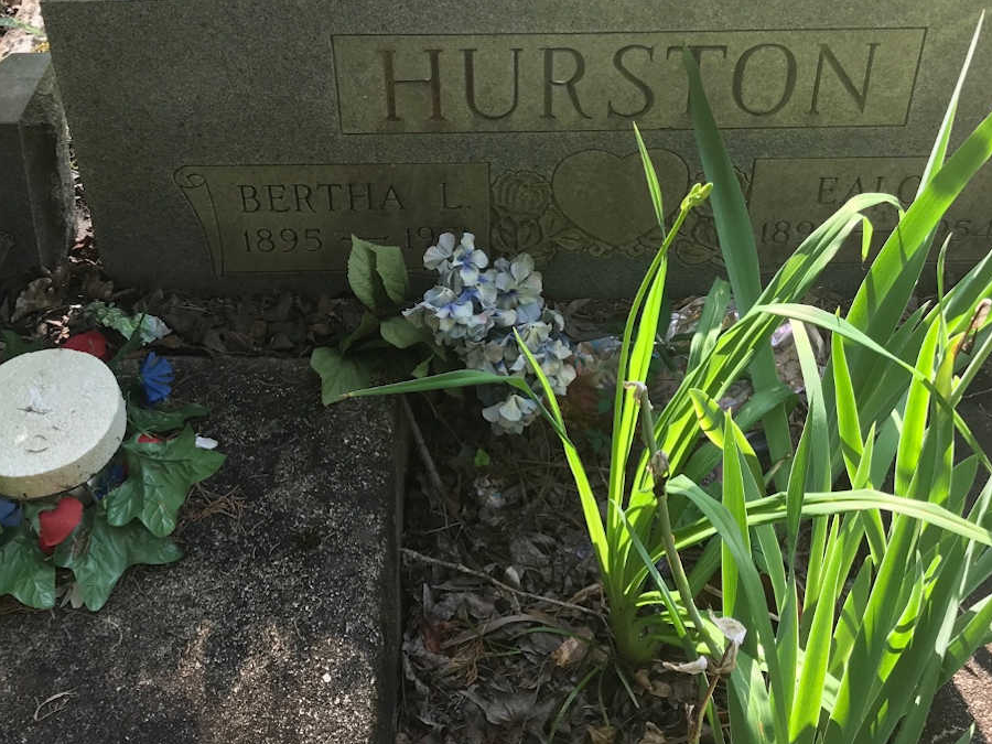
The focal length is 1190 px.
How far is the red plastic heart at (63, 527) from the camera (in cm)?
185.4
